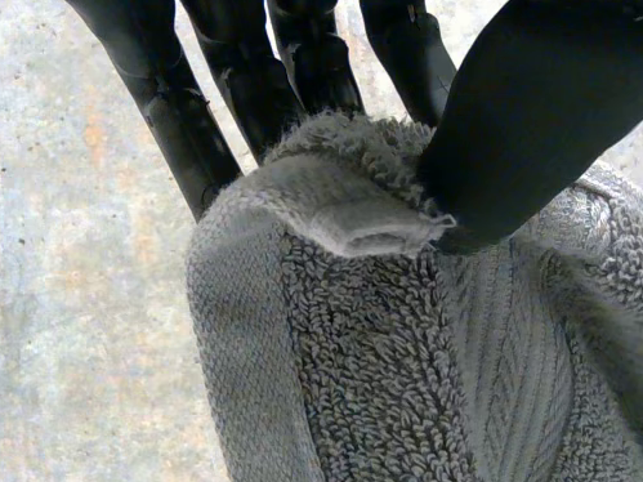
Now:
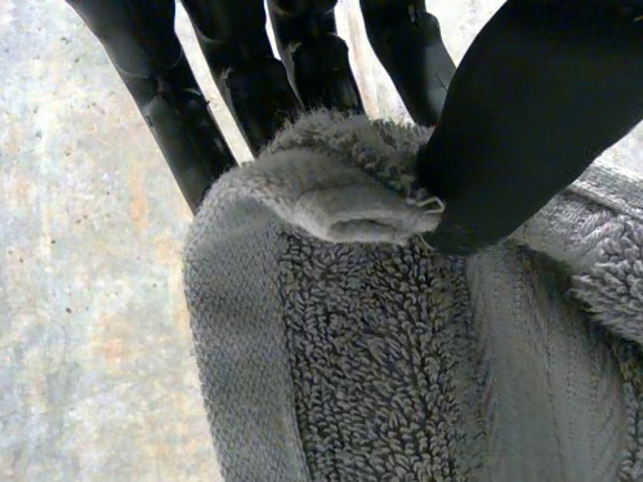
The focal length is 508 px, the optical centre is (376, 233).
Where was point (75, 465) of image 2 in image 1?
[34, 399]
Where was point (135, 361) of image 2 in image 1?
[95, 293]
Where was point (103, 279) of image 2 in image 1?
[59, 208]
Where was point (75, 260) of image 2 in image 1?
[28, 189]
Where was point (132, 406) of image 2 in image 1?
[92, 339]
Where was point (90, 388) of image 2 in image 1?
[48, 321]
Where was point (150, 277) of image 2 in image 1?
[109, 207]
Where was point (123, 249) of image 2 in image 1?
[79, 178]
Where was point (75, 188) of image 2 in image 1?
[26, 114]
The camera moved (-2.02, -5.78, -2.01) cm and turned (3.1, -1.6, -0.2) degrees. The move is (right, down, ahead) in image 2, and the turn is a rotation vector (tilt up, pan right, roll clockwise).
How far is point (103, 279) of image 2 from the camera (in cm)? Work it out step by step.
Same point in image 1: (59, 208)
Lens distortion: small
With the camera's turn undone = (59, 208) rotated by (-3.1, 1.6, 0.2) degrees = (79, 235)
Parallax in y = 235 - 279 = -44 px
Pixels from centre = 235 - 233 = 2 px
Depth = (focal length × move down - pixels from centre × move ahead) / parallax = (508 × (-5.78) - 2 × (-2.01)) / (-44) = (-2936.24 - (-4.02)) / (-44) = -2932.22 / (-44) = 66.6 cm
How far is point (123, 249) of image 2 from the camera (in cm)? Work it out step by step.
Same point in image 1: (79, 178)
Lens distortion: small
With the camera's turn undone = (79, 178) rotated by (-3.1, 1.6, 0.2) degrees = (99, 205)
Parallax in y = 205 - 249 = -44 px
Pixels from centre = 205 - 233 = -28 px
Depth = (focal length × move down - pixels from centre × move ahead) / parallax = (508 × (-5.78) - (-28) × (-2.01)) / (-44) = (-2936.24 - 56.28) / (-44) = -2992.52 / (-44) = 68.0 cm
